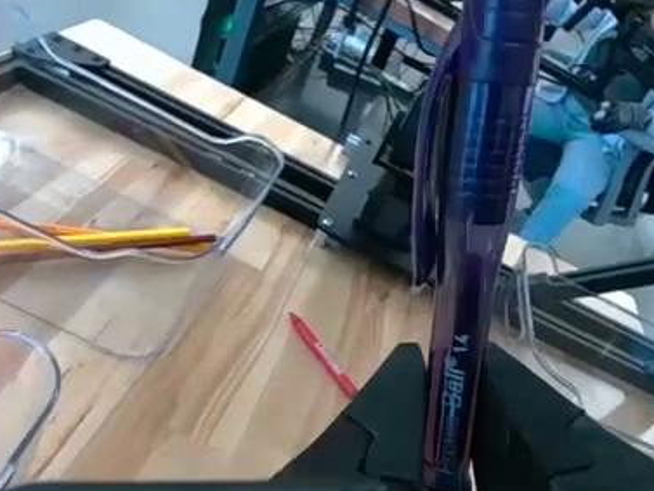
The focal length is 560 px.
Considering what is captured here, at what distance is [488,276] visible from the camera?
0.08 meters

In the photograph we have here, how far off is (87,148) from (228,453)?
300 mm

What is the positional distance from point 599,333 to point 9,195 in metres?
0.56

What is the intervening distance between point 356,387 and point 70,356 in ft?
0.64

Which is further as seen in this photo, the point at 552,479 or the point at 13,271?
the point at 13,271

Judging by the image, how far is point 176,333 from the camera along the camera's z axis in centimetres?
40.3

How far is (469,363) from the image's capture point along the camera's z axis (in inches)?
3.37

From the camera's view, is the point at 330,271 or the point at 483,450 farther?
the point at 330,271

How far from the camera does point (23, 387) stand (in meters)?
0.34

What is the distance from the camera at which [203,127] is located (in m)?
0.59

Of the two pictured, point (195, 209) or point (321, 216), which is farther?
point (321, 216)

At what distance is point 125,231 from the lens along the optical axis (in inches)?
17.39

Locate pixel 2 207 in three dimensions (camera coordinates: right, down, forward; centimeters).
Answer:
(-22.8, -2.6, 43.0)

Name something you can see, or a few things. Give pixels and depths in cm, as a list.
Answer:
- purple pen (479, 165): 7.9 cm

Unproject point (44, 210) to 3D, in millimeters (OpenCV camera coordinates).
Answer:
(-205, -25, 441)

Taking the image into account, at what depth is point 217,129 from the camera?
59.4 centimetres

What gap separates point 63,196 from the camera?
0.46 m
